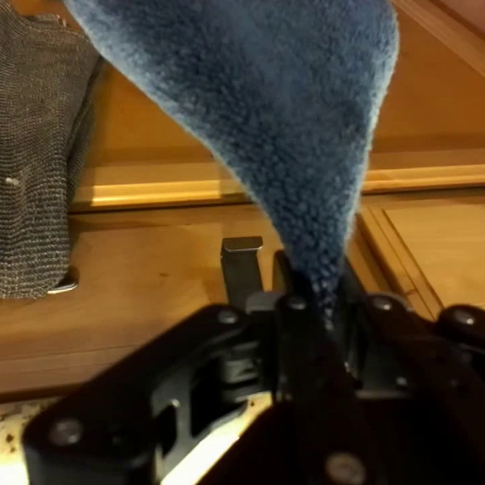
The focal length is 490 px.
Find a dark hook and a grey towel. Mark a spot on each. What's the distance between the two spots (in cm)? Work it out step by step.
Dark hook: pixel (242, 269), depth ≈ 32.6 cm
Grey towel: pixel (5, 168), depth ≈ 34.6 cm
Gap across the image ≈ 18.0 cm
Depth gap = 34.6 − 32.6 = 2.0 cm
Distance = √(gap across the image² + depth gap²) = √(18.0² + 2.0²) = 18.1 cm
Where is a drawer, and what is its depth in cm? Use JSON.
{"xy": [146, 249], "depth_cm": 36.0}
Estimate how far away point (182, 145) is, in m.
0.473
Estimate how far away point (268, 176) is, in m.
0.145
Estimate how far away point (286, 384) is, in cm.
9.0
